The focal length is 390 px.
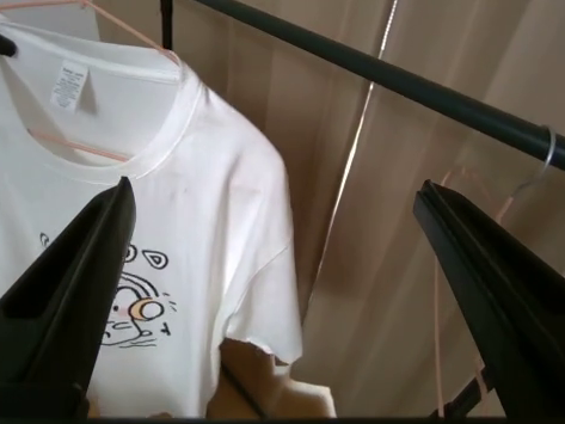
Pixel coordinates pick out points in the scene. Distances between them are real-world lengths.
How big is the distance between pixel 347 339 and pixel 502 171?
68.2 cm

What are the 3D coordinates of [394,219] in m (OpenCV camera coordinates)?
(0.218, 0.014, 0.779)

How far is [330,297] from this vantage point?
106.6 centimetres

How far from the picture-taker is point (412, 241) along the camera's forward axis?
78.1 centimetres

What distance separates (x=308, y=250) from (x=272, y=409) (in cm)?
56.5

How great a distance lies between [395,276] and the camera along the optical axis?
0.86m

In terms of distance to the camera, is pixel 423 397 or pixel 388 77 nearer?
pixel 388 77

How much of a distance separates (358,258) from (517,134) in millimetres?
612

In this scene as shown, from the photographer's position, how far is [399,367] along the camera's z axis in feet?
3.30

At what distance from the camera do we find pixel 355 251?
911mm

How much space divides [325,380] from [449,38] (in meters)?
1.10

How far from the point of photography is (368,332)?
3.365 feet

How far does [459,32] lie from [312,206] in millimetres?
480

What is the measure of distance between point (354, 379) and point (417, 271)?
21.45 inches

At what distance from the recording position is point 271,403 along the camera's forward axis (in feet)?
4.08

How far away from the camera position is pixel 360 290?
968 millimetres

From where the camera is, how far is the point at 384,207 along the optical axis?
785 mm

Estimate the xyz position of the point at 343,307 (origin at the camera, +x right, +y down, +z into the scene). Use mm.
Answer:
(160, 255, 1051)

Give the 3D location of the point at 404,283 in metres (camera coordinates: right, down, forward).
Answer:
(0.259, 0.154, 0.853)
